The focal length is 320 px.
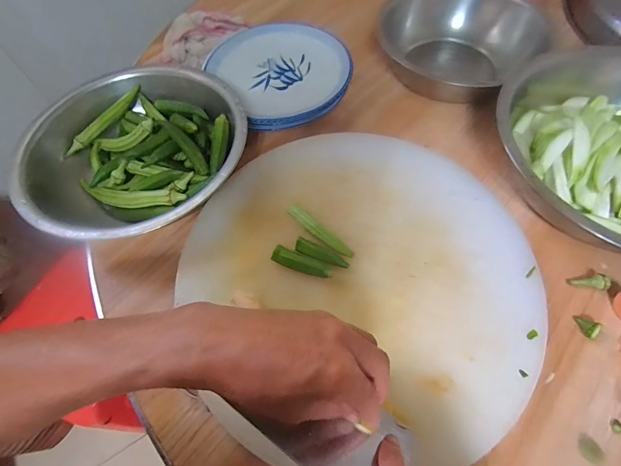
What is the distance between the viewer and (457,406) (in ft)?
1.038

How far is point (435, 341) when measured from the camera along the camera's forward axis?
1.142ft

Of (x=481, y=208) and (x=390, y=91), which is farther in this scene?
(x=390, y=91)

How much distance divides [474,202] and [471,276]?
10.2 centimetres

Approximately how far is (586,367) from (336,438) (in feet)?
0.974

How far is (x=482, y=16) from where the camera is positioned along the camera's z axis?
537mm

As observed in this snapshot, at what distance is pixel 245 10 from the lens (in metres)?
0.664

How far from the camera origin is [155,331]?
8.56 inches

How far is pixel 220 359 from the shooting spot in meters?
0.204

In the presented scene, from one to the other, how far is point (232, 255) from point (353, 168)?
201mm

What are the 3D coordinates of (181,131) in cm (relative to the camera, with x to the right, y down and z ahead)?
(-17.7, -13.9, 44.4)

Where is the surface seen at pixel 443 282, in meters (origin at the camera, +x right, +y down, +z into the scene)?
(0.155, 0.057, 0.377)

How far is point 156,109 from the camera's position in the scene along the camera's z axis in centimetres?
50.0

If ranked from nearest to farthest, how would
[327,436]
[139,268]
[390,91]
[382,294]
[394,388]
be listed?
[327,436]
[394,388]
[382,294]
[139,268]
[390,91]

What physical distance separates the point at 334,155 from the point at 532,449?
396mm

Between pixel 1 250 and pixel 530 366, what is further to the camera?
pixel 1 250

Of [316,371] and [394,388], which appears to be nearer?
[316,371]

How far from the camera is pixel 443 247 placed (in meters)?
0.395

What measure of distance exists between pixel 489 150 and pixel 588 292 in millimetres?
230

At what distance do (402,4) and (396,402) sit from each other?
586 mm

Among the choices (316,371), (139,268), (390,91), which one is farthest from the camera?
(390,91)

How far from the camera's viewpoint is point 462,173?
436 mm

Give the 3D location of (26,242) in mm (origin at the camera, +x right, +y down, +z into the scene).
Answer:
(-600, 21, 685)
